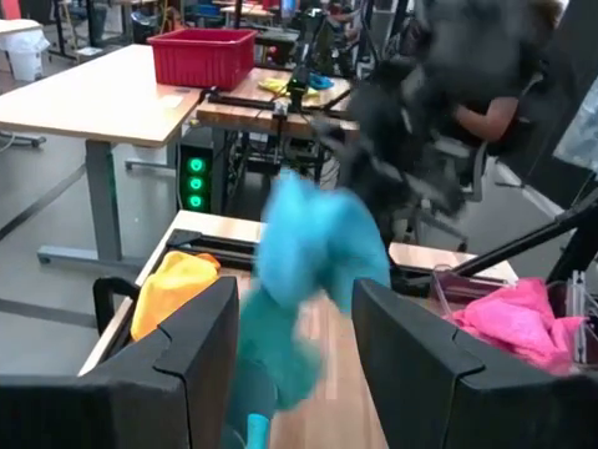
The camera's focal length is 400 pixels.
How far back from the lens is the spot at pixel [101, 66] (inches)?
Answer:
85.3in
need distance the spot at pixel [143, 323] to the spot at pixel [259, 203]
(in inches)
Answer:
84.8in
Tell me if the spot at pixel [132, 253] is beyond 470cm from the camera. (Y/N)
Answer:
N
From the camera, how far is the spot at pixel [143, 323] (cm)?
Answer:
59.1cm
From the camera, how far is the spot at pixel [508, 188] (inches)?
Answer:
144.8in
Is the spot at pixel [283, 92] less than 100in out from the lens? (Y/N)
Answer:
Y
